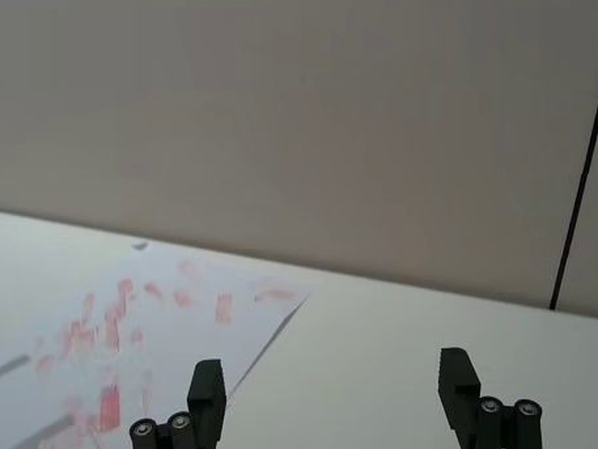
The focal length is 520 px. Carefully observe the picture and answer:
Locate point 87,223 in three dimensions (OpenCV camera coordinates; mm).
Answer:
(-241, -1, 593)

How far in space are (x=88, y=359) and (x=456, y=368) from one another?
1.096ft

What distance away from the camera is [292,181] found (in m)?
0.465

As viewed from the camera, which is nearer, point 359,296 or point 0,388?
point 0,388

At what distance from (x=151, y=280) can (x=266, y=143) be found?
0.570 feet

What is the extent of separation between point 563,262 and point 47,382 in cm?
41.4

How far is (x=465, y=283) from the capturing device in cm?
45.2

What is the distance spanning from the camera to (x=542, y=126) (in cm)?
36.0

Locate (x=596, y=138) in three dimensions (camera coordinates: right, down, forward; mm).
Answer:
(206, -60, 350)

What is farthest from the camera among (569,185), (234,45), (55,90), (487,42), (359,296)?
(55,90)

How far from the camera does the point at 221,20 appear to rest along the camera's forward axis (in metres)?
0.410

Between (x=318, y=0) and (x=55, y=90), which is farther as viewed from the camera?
(x=55, y=90)

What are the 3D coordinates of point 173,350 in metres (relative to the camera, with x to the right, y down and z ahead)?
(-0.101, 0.101, 0.416)

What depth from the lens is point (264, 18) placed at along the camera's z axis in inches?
15.59

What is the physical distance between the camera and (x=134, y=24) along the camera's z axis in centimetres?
44.1

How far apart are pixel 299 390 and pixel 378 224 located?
0.161 metres

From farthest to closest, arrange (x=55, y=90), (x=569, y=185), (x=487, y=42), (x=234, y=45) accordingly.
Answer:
(x=55, y=90)
(x=234, y=45)
(x=569, y=185)
(x=487, y=42)

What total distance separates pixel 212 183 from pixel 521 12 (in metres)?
0.300

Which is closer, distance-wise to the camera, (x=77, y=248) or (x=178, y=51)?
(x=178, y=51)

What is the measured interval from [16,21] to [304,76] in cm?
28.4

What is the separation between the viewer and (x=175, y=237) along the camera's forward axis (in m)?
0.554

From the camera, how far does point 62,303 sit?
0.475m

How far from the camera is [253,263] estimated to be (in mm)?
510
